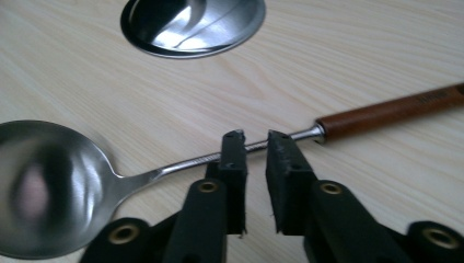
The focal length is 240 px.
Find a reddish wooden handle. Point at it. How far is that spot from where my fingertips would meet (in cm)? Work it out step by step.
Where the fingertips would meet: pixel (250, 149), depth ≈ 11.2 cm
Reddish wooden handle: pixel (347, 123), depth ≈ 15.2 cm
Forward = object depth - fingertip depth = 15.2 - 11.2 = 4.0 cm
Right of the fingertips ≈ 6.6 cm
Down from the fingertips ≈ -1.4 cm
Distance = sqrt(forward^2 + right^2 + down^2) = sqrt(4.0^2 + 6.6^2 + (-1.4)^2) = 7.8 cm
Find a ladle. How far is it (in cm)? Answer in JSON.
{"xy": [64, 190], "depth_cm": 14.2}
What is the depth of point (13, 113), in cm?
18.4
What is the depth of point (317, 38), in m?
0.213
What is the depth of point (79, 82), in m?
0.198
